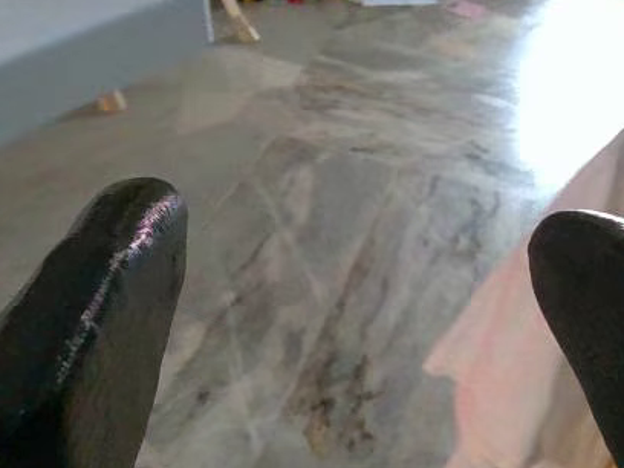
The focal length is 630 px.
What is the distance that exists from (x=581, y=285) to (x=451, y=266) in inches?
45.22

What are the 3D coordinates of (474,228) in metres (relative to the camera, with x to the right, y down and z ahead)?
(0.340, -0.012, 1.295)

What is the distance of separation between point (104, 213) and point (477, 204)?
1.33 metres

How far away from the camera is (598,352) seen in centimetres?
8.8

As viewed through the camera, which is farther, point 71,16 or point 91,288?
point 71,16

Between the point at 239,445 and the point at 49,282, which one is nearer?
the point at 49,282

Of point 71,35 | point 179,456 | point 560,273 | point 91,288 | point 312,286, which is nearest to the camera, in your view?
point 91,288

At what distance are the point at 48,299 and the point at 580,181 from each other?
0.36 metres

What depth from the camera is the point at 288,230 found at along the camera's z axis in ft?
4.10

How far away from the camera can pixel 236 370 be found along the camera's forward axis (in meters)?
1.02

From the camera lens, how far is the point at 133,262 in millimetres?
78

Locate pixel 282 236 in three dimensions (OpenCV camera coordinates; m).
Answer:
(-0.059, 0.003, 1.240)

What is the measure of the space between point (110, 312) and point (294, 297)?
1.07 metres

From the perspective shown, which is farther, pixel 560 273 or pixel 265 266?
pixel 265 266

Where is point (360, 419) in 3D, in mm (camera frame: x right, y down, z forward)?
(74, 282, 976)

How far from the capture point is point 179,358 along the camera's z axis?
3.380ft

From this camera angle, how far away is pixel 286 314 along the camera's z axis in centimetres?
110.6

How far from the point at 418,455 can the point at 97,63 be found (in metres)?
0.78

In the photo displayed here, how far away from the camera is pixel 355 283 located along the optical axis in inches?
45.86

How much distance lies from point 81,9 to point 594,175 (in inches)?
12.34

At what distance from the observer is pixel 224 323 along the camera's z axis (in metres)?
1.08

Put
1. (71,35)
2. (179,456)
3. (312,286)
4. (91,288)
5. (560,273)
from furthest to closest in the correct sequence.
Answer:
(312,286) > (179,456) > (71,35) > (560,273) > (91,288)

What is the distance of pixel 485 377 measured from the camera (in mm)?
455
